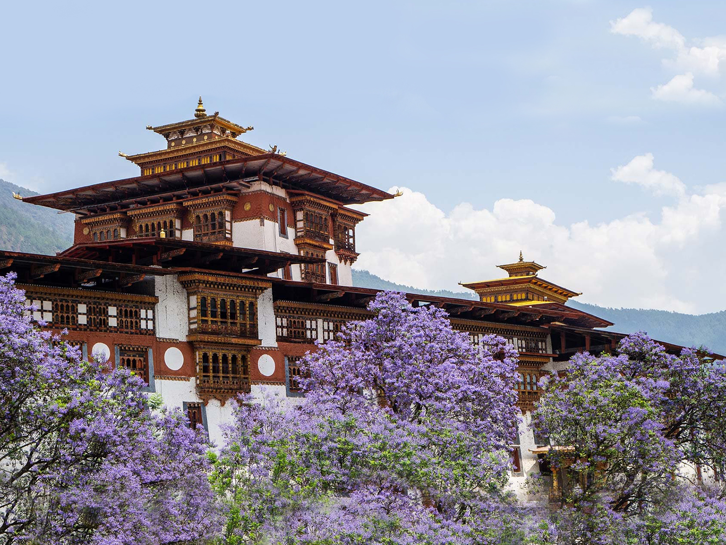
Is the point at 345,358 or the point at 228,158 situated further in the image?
the point at 228,158

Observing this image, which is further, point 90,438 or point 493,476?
point 493,476

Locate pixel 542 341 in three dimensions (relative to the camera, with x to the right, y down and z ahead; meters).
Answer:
(10.89, 4.17, 68.30)

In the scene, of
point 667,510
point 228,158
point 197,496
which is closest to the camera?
point 197,496

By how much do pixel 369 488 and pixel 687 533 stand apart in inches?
507

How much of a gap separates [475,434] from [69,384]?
57.3ft

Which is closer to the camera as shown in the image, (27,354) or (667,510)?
(27,354)

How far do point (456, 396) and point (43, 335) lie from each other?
706 inches

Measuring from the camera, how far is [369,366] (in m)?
45.9

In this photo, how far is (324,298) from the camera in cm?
5467

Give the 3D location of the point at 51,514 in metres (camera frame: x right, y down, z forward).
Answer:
(-8.56, 6.64, 30.79)

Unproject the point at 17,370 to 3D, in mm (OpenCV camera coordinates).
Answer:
(-9200, 2619, 29877)

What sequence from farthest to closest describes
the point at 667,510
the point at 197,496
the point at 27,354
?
the point at 667,510
the point at 197,496
the point at 27,354

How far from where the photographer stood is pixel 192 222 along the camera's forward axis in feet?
227

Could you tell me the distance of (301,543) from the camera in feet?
115

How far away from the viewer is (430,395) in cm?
4487

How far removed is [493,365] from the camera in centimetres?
4743

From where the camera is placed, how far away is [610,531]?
4257 centimetres

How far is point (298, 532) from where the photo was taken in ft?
116

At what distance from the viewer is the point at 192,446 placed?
36383 mm

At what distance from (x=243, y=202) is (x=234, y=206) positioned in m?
0.66

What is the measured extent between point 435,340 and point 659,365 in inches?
533

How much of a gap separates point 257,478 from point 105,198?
1551 inches
